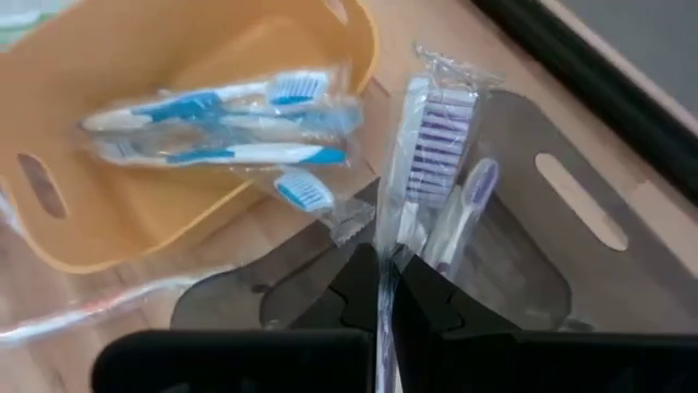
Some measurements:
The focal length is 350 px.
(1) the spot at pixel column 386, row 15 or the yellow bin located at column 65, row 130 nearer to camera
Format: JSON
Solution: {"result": "yellow bin located at column 65, row 130"}
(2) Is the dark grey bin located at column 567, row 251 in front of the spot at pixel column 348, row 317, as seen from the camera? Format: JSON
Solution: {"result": false}
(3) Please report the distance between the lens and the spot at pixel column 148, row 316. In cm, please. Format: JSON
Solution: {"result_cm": 24.0}
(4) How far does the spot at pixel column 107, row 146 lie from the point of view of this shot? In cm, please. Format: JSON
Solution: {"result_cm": 23.1}
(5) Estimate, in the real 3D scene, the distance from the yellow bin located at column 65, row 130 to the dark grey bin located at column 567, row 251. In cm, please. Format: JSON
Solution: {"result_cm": 33.0}
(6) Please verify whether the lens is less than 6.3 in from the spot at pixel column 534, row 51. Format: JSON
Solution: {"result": false}
